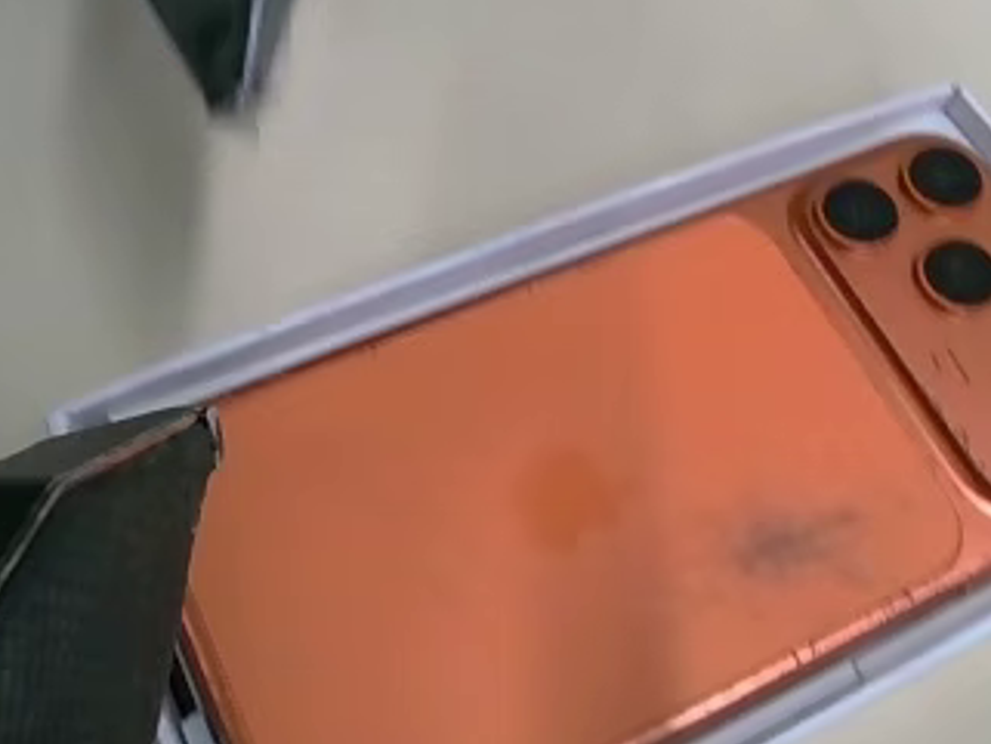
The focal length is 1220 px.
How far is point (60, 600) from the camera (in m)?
0.070
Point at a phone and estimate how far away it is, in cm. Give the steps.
Location: (526, 535)
Opposite edges: (530, 281), (752, 698)
Span in the image = √((752 − 530)² + (698 − 281)²) = 472 px
Physical span ≈ 8.3 cm
Depth = focal length × physical span ÷ span in the image = 1220 × 8.3 ÷ 472 = 21.5 cm
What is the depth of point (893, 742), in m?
0.193
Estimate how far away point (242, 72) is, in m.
0.153
